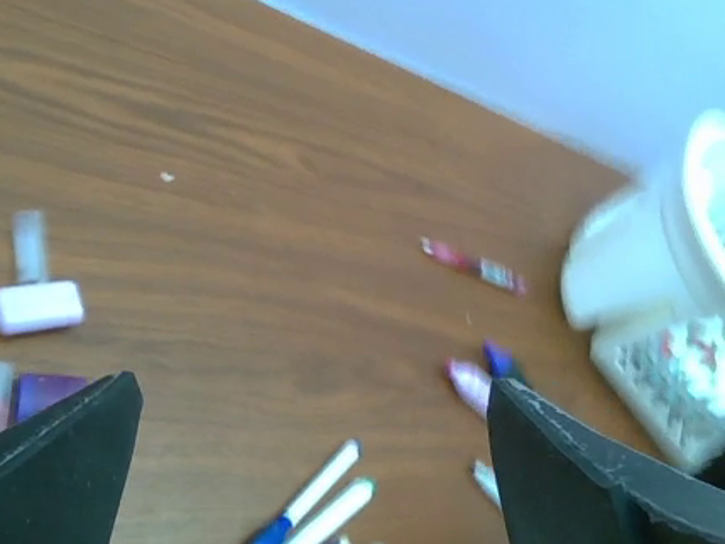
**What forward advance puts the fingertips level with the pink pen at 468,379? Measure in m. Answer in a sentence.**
The forward distance from the fingertips along the gripper's axis to the pink pen at 468,379 is 0.195m.

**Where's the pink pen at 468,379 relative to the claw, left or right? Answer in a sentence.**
The lateral correction needed for the pink pen at 468,379 is to the right.

